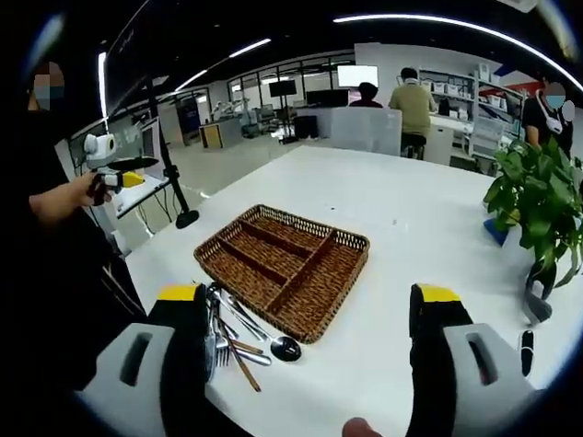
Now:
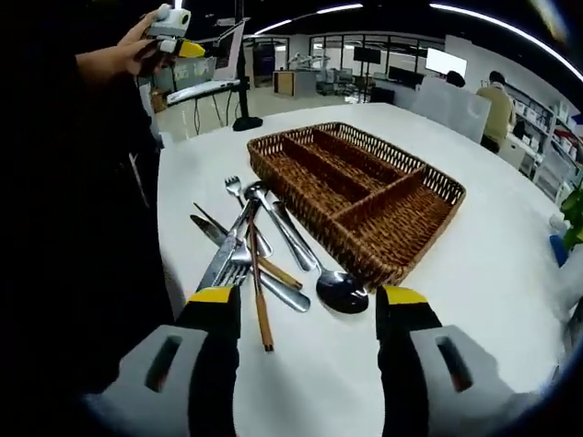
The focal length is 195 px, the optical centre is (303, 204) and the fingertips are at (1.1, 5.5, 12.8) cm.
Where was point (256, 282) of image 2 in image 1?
[236, 355]
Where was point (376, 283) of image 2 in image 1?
[302, 341]
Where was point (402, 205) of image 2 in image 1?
[317, 272]
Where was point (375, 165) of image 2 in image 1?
[291, 244]
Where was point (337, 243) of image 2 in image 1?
[272, 322]
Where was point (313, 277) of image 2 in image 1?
[267, 343]
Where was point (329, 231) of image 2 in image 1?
[265, 316]
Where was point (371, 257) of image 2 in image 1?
[291, 329]
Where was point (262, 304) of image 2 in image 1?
[244, 366]
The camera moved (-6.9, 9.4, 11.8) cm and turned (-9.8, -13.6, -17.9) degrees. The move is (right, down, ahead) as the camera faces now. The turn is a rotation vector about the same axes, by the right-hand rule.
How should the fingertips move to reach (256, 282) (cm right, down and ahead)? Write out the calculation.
In image 1: (236, 355)
Lens distortion: too large to triangulate
Depth ≈ 19.3 cm
Right of the camera ≈ -5.1 cm
Down from the camera ≈ 8.5 cm
From the fingertips = (right, down, depth) − fingertips = (-5.1, 8.5, 19.3) − (1.1, 5.5, 12.8) = (-6.2, 3.0, 6.5) cm
Is that point where the fingertips would close? no
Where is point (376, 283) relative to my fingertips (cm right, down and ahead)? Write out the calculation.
In image 1: (302, 341)
Lens distortion: too large to triangulate
Depth ≈ 17.3 cm
Right of the camera ≈ 7.2 cm
Down from the camera ≈ 8.0 cm
From the fingertips = (right, down, depth) − fingertips = (7.2, 8.0, 17.3) − (1.1, 5.5, 12.8) = (6.1, 2.5, 4.5) cm
Is that point where the fingertips would close? no
